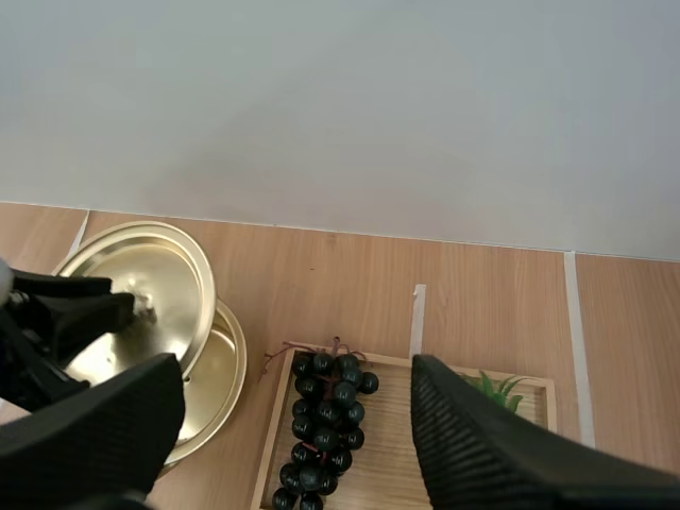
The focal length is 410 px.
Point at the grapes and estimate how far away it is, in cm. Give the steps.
Location: (324, 426)
Edges: (291, 424), (364, 434)
Apparent size = sqrt((364 - 291)**2 + (434 - 424)**2) = 74 px
Physical size ~ 6.6 cm
Depth = focal length * physical size / apparent size = 410 * 6.6 / 74 = 36.6 cm
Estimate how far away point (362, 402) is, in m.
0.412
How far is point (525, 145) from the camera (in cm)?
33.5
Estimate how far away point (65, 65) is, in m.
0.334
